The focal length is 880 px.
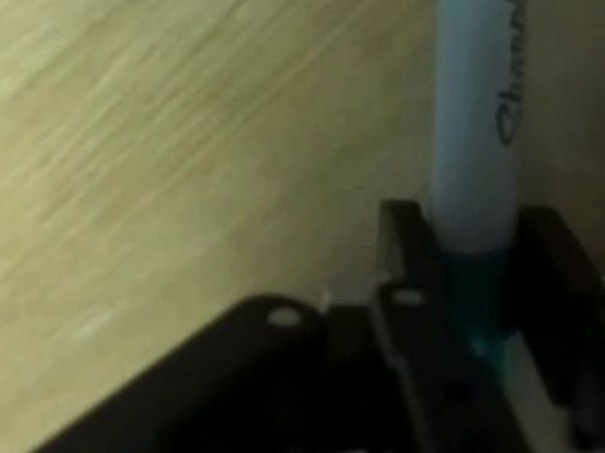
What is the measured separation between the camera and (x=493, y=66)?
14.9 centimetres

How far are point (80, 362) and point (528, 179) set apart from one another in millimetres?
147

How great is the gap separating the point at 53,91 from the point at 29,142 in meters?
0.016

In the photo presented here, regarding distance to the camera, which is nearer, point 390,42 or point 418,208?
point 418,208

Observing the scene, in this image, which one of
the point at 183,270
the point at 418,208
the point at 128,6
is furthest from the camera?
the point at 183,270

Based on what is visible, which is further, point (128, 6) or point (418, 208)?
point (128, 6)

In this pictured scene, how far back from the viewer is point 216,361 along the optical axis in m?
0.110

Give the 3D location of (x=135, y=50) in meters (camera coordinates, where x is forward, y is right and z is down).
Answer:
(0.234, -0.045, -0.048)

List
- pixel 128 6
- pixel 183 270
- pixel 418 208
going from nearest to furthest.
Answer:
1. pixel 418 208
2. pixel 128 6
3. pixel 183 270

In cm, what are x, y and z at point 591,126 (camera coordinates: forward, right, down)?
(26.0, 8.6, -3.0)

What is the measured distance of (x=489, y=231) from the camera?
0.507ft

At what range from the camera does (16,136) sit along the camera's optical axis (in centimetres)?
23.9

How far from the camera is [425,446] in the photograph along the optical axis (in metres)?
0.090

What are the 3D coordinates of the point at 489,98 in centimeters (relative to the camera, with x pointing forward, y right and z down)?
(15.0, 3.2, -2.2)

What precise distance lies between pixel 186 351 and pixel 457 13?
0.251ft

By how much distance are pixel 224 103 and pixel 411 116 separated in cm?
5.4

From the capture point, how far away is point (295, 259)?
26.8cm

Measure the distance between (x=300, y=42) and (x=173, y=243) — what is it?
2.78 inches

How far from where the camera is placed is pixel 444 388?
99mm

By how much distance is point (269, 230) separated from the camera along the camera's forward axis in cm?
26.3

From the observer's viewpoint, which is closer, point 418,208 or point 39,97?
point 418,208

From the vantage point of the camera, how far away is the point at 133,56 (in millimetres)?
235

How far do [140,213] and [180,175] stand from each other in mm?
17
